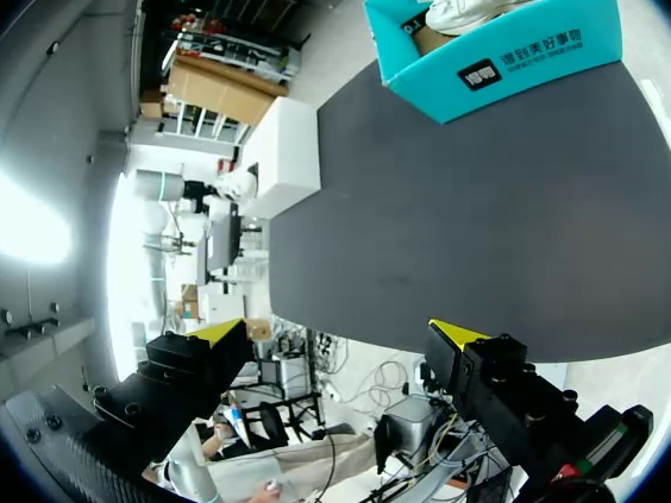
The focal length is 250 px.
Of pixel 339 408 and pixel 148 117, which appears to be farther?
pixel 148 117

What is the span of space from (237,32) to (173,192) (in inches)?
142.19

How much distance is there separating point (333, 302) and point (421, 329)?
272mm

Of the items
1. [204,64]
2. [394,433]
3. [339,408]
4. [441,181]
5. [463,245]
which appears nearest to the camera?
[463,245]

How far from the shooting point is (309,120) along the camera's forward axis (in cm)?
71.8

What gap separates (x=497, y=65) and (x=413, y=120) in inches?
9.25

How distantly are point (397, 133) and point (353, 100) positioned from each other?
0.722 ft

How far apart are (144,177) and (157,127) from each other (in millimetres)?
4981

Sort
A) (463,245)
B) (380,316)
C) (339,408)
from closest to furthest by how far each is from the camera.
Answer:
(463,245) < (380,316) < (339,408)

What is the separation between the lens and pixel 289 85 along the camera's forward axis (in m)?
2.97

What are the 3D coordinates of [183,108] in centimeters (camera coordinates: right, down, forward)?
(-274.2, -249.7, 337.1)

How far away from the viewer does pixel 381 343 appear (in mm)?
503

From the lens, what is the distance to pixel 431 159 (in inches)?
16.27

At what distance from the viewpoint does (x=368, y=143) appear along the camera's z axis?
552mm

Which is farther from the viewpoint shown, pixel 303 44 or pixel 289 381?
pixel 303 44

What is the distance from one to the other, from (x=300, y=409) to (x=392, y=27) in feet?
9.10

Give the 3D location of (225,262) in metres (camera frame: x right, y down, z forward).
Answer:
(-0.839, 0.090, 1.800)

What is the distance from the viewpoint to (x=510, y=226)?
0.984 feet

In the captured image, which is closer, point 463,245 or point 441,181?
point 463,245

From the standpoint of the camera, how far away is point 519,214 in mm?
289

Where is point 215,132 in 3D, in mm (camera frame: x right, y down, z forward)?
(-2409, -2338, 4226)

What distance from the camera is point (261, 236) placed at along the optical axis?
300.8cm

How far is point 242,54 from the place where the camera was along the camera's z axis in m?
2.45
